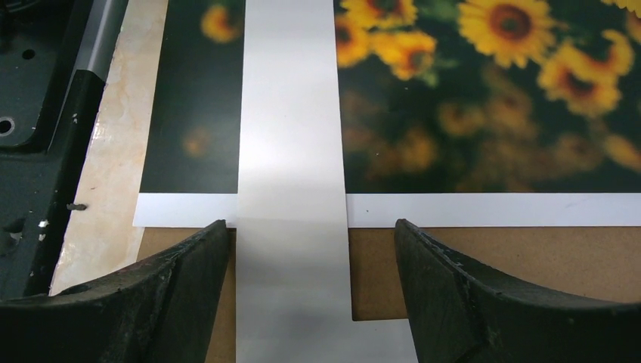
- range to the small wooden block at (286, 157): Not found
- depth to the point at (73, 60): 17 centimeters
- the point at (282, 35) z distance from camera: 18 centimeters
